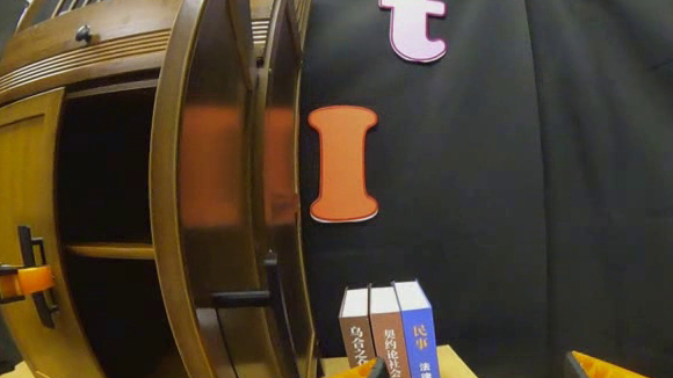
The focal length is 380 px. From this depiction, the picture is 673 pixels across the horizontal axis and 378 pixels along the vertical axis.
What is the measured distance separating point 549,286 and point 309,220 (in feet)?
2.34

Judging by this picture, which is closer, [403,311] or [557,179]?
[403,311]

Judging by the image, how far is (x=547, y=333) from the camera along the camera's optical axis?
884 millimetres

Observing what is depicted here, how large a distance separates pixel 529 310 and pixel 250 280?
85.6cm

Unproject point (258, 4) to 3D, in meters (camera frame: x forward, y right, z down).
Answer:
(0.422, -0.122, -0.263)

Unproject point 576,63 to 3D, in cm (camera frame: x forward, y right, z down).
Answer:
(82.6, 64.7, -42.1)

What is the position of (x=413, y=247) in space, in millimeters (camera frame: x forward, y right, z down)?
(947, 199, 176)

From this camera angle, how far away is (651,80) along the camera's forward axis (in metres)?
0.57

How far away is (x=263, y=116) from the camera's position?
44.0 cm

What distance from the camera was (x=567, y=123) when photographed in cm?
86.2

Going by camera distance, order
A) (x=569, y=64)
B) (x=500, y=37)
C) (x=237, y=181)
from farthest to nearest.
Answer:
(x=500, y=37) > (x=569, y=64) > (x=237, y=181)

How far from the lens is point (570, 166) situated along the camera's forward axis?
33.35 inches

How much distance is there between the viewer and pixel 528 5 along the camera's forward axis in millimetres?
1039

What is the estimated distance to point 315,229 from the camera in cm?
97.0

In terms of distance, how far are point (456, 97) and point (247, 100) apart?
0.73 m

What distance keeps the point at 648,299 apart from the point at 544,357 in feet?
1.43

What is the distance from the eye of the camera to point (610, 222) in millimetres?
700

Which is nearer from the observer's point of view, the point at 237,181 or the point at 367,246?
the point at 237,181

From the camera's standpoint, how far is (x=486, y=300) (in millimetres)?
910

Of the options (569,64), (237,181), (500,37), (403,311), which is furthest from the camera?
(500,37)

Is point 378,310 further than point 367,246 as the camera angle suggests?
No

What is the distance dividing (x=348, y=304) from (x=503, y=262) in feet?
1.92

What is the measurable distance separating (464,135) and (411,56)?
307 mm
